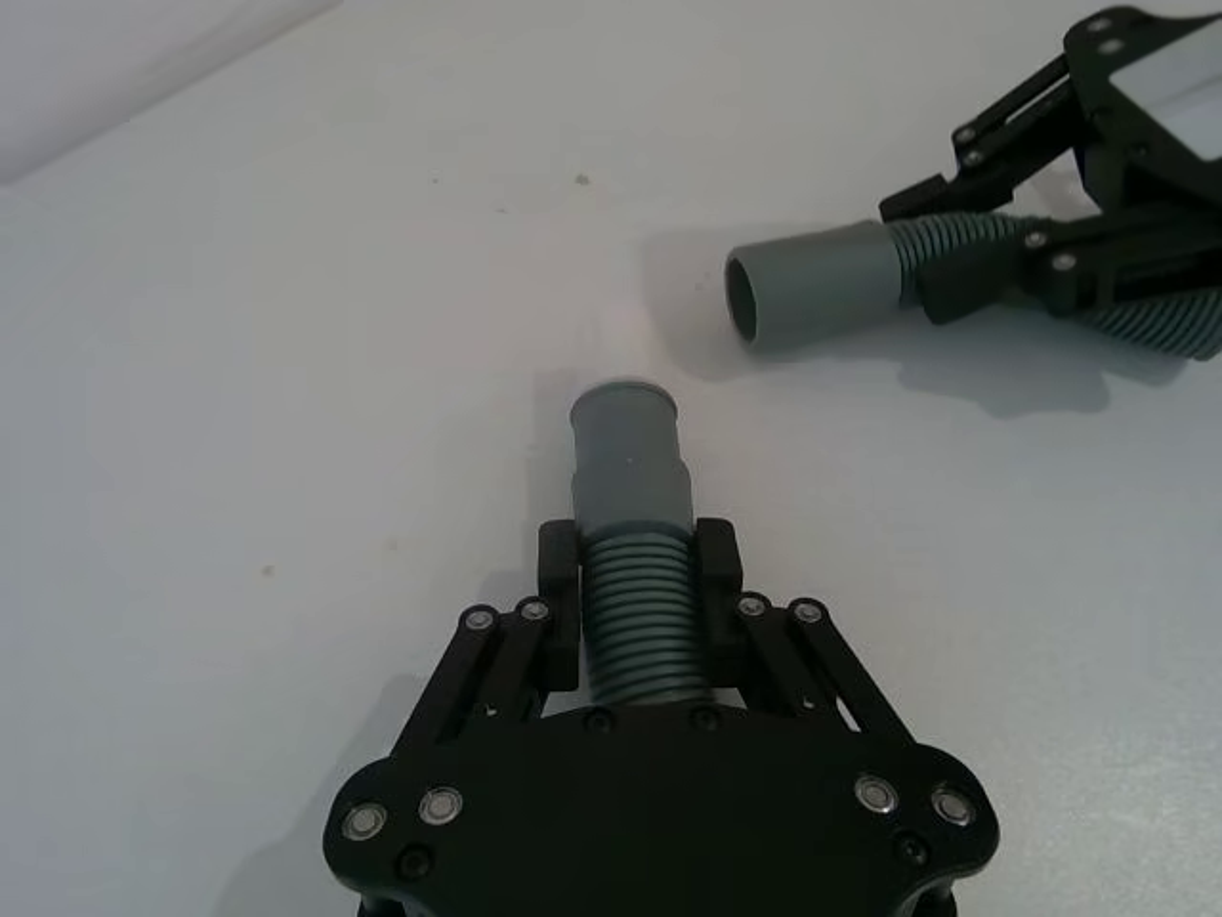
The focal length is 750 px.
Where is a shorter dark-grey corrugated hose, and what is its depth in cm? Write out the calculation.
Location: (631, 480)
Opposite edges: (581, 547), (691, 537)
Size in pixels = sqrt((691 - 581)^2 + (547 - 537)^2) = 110 px
Physical size: about 2.2 cm
Depth = focal length * physical size / size in pixels = 750 * 2.2 / 110 = 15.0 cm
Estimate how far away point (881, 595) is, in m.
0.15
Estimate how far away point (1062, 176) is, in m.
0.25
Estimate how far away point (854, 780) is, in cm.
9.6
